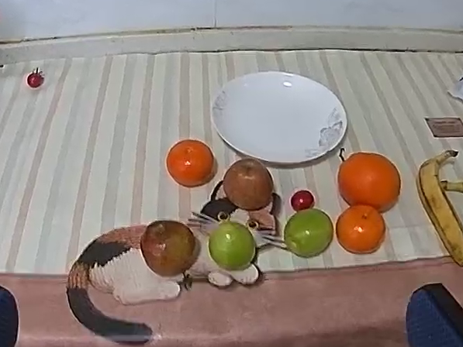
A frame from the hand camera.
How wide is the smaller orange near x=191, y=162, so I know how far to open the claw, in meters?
0.067 m
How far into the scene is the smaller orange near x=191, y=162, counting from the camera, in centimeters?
63.5 cm
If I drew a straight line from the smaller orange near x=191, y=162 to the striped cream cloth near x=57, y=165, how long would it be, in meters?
0.209 m
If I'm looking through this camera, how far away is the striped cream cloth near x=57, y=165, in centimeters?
68.6 cm
